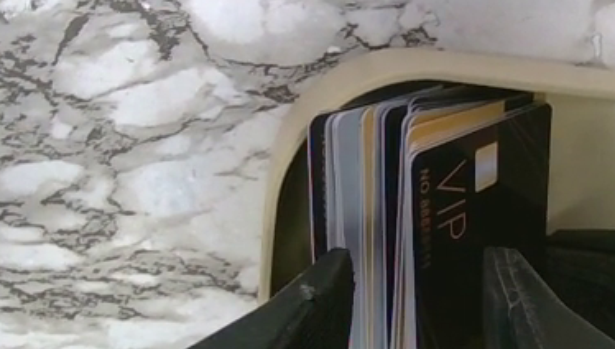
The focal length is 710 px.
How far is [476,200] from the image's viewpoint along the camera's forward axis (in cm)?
16.9

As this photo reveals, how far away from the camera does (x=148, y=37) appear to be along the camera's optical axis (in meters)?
0.198

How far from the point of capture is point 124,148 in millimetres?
208

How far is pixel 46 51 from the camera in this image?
0.651ft

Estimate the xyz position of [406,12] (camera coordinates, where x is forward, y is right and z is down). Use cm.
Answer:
(19.8, 2.8, -4.5)

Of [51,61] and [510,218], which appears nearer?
[510,218]

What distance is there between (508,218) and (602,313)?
36 millimetres

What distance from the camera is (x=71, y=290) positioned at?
0.725 feet

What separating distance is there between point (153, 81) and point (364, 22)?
59mm

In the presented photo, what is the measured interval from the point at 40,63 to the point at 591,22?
0.498 ft

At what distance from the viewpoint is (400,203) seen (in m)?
0.162

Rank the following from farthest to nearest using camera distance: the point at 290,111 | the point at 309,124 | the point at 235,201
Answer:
the point at 235,201 > the point at 290,111 > the point at 309,124

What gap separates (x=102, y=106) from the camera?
0.204 metres

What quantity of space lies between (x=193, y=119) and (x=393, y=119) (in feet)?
0.222

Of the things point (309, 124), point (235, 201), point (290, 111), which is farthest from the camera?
point (235, 201)

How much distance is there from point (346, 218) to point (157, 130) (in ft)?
0.225

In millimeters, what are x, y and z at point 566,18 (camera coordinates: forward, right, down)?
(200, 76, -46)

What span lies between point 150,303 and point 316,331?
124 mm

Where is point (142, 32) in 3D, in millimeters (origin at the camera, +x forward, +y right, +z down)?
(198, -42, -37)

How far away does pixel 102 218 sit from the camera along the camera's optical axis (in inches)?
8.42

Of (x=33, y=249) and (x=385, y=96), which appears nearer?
(x=385, y=96)

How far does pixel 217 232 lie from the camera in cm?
21.7

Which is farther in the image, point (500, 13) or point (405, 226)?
point (500, 13)
